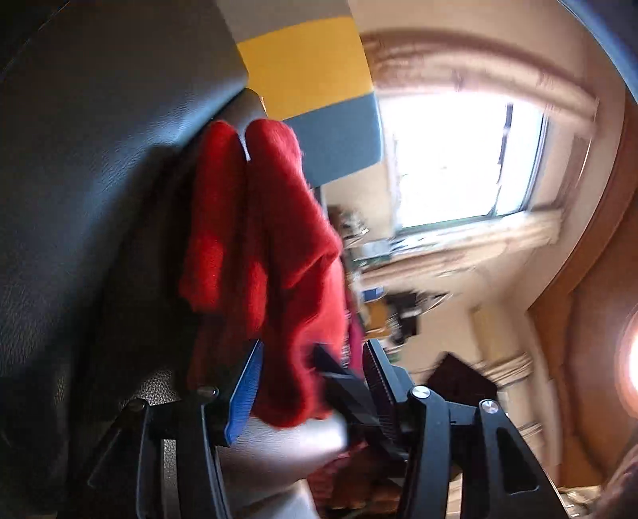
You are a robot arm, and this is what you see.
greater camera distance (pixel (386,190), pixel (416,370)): pixel (416,370)
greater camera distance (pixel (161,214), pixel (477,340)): pixel (477,340)
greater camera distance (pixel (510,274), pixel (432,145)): pixel (510,274)
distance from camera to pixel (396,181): 4.8 feet
